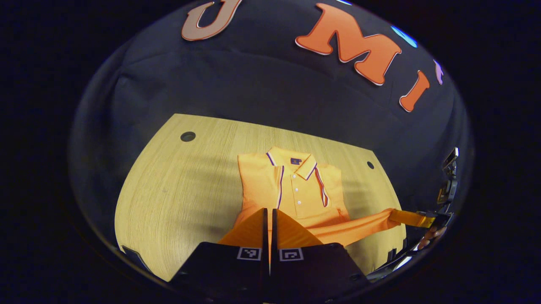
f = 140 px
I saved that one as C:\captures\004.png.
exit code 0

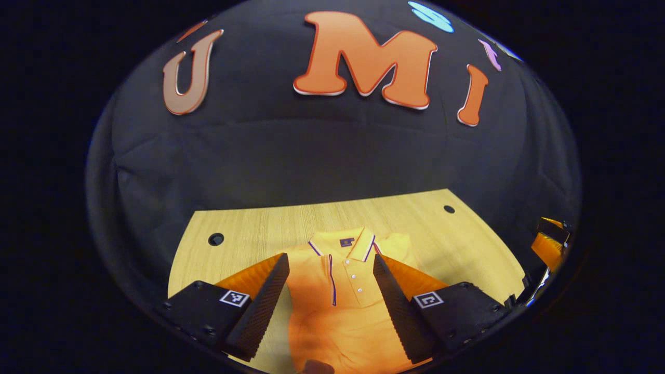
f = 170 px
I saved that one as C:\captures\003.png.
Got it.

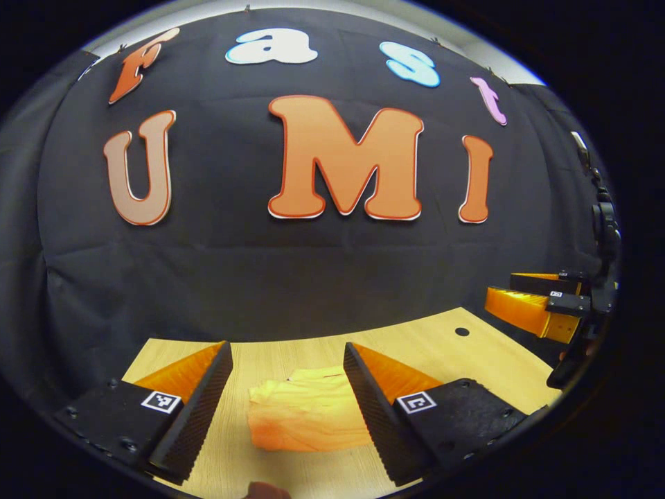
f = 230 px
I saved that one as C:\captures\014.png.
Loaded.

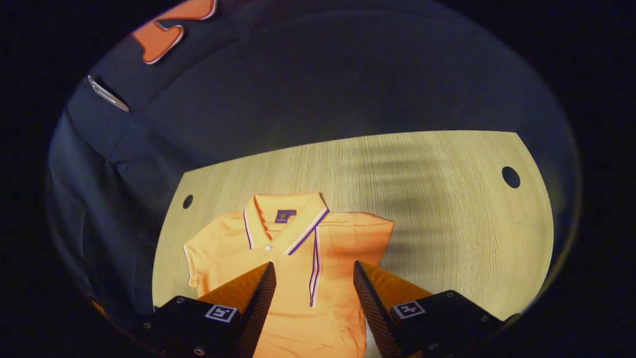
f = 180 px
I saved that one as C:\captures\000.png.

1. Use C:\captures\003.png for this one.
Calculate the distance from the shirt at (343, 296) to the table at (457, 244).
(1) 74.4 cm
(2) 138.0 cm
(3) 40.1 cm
3
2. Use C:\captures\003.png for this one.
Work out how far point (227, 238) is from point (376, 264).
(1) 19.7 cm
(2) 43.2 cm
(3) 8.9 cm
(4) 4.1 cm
2
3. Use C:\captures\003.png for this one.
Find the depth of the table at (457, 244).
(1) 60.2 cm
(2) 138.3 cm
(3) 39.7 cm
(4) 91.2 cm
3
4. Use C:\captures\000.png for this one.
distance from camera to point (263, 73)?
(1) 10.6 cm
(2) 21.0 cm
2
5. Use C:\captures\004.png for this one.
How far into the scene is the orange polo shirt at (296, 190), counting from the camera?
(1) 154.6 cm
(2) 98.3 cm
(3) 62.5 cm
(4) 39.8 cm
4
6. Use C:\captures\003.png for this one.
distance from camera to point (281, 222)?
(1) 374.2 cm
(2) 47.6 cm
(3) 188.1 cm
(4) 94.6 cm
2
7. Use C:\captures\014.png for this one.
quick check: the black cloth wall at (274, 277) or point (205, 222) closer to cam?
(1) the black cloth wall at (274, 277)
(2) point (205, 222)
2
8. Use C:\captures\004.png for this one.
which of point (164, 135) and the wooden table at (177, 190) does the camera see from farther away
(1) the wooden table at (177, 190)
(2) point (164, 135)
2
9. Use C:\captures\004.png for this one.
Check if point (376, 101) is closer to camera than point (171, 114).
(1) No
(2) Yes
2
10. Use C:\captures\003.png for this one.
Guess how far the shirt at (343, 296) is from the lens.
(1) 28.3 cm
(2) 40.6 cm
1
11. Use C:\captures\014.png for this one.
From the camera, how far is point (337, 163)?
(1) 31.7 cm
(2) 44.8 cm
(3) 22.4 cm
2
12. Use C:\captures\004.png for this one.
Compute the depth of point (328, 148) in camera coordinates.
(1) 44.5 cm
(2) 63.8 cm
2
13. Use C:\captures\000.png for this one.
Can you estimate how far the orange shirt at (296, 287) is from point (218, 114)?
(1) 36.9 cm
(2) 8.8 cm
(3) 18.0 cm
1
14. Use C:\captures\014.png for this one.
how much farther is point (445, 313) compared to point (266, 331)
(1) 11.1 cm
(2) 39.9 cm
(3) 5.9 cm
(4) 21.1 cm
4
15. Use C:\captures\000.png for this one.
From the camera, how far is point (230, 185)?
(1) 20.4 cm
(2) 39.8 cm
2
